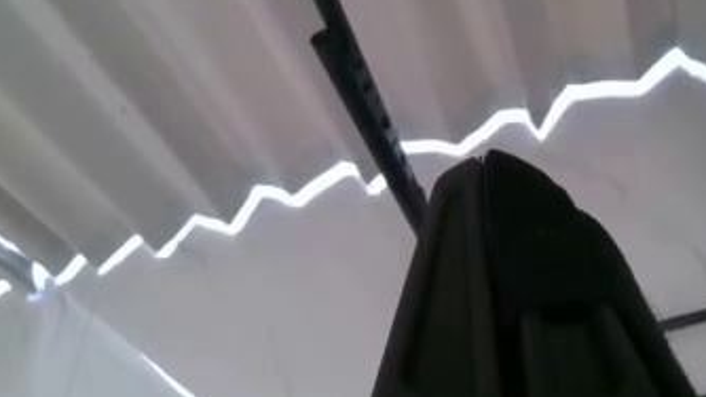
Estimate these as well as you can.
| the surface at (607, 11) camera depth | 4 ft. |
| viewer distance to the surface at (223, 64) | 5 ft. |
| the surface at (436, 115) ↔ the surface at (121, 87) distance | 2 ft. |
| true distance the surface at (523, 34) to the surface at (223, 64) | 2 ft. |
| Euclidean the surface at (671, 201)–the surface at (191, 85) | 3 ft. |
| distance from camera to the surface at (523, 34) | 5 ft. |
